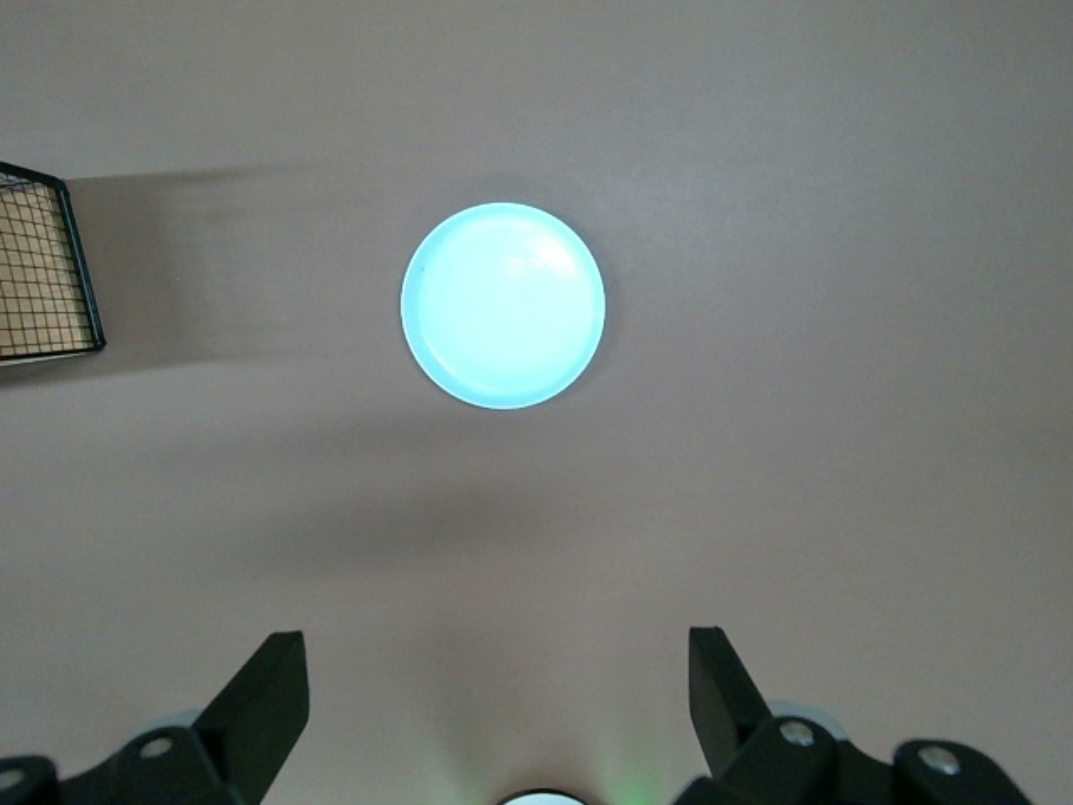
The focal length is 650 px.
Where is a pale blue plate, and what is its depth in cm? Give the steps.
Pixel: (500, 285)
Edges: (502, 203), (502, 408)
Span in pixels = 408 − 203 = 205 px
Real span ≈ 18.5 cm
Distance from the camera = focal length × real span / span in pixels = 650 × 18.5 / 205 = 58.7 cm
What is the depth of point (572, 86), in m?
0.570
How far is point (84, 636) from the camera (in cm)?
66.1
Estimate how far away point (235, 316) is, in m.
0.607
